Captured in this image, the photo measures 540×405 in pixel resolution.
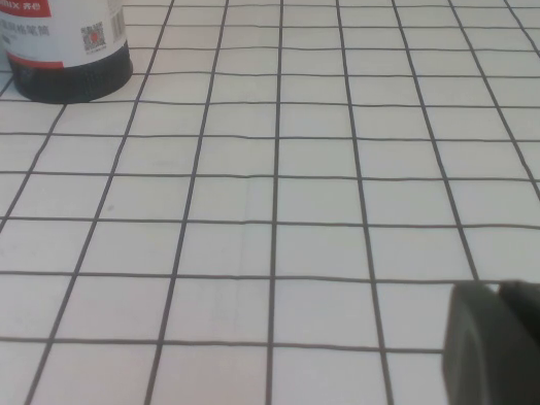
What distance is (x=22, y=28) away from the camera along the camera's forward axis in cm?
38.2

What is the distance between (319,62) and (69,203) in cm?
21.3

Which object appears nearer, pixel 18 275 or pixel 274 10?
pixel 18 275

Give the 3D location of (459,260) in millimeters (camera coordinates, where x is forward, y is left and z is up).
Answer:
(304, -91, -28)

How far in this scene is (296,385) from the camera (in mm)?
251

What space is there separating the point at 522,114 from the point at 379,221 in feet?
0.464

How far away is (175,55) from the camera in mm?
467

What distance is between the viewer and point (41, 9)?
0.373 m

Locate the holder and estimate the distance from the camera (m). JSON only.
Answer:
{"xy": [61, 26], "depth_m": 0.382}

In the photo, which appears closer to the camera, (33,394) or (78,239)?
(33,394)

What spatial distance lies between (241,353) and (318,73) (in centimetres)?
24.2

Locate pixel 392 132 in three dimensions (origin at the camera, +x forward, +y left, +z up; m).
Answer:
(0.387, -0.075, 0.043)

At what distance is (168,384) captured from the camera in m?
0.252

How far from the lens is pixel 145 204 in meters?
0.337

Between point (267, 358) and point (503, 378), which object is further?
point (267, 358)

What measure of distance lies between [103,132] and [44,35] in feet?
0.224

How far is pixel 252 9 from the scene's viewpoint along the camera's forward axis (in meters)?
0.525

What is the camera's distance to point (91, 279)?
0.296m
